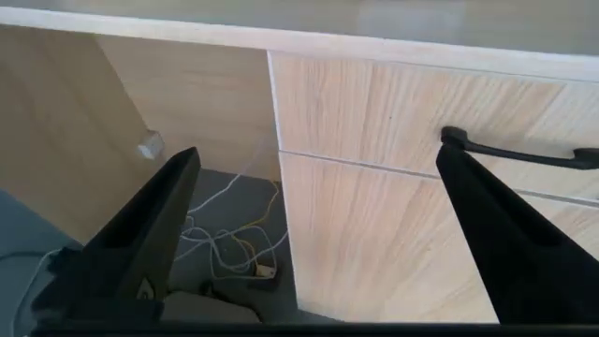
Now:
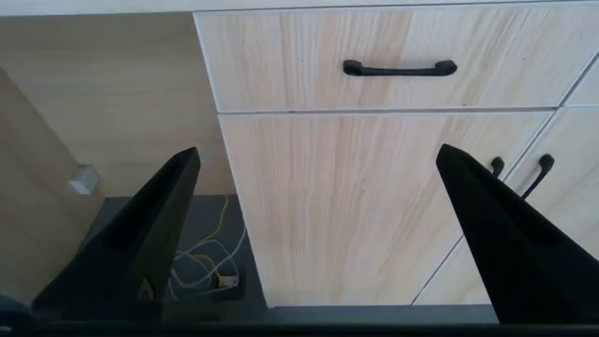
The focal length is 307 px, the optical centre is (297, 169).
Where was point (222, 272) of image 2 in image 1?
[261, 261]
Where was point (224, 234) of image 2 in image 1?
[269, 224]
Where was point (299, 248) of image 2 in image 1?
[342, 274]
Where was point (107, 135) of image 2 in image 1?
[178, 108]
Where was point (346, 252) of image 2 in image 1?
[392, 289]
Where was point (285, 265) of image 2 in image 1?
[324, 283]
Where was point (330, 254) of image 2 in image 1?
[374, 286]
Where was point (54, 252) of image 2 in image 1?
[119, 208]
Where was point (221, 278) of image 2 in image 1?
[259, 267]
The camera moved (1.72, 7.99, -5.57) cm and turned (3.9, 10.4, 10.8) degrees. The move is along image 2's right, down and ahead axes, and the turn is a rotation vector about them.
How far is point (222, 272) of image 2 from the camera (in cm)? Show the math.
Same point in image 1: (261, 261)
Lens distortion: small
Without the rotation = (261, 261) rotated by (-3.9, -10.4, -10.8) degrees = (223, 299)
Parallax in y = 299 - 272 = 27 px
Pixels from centre = 299 - 169 = 130 px
Depth = (focal length * move down - pixels from centre * move ahead) / parallax = (307 * 7.99 - 130 * (-5.57)) / 27 = (2452.93 - (-724.1)) / 27 = 3177.03 / 27 = 117.7 cm
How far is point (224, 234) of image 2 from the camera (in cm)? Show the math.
Same point in image 1: (269, 224)
Lens distortion: small
Without the rotation = (269, 224) rotated by (-3.9, -10.4, -10.8) degrees = (224, 258)
Parallax in y = 258 - 234 = 24 px
Pixels from centre = 258 - 169 = 89 px
Depth = (focal length * move down - pixels from centre * move ahead) / parallax = (307 * 7.99 - 89 * (-5.57)) / 24 = (2452.93 - (-495.73)) / 24 = 2948.66 / 24 = 122.9 cm
